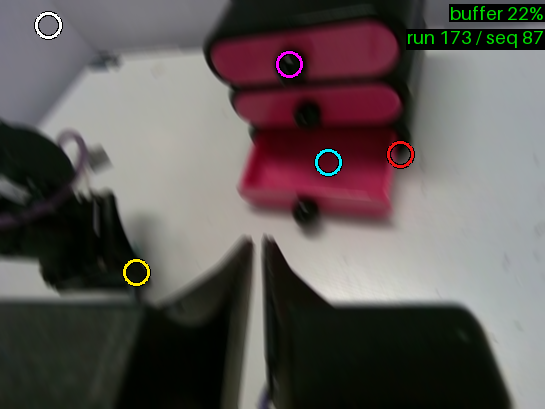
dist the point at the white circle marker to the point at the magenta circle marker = 80.7 cm
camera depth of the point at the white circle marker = 79.1 cm
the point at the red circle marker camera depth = 37.9 cm
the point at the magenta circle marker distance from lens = 29.3 cm
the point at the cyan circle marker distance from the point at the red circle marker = 8.4 cm
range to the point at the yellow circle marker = 38.9 cm
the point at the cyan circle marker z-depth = 41.2 cm
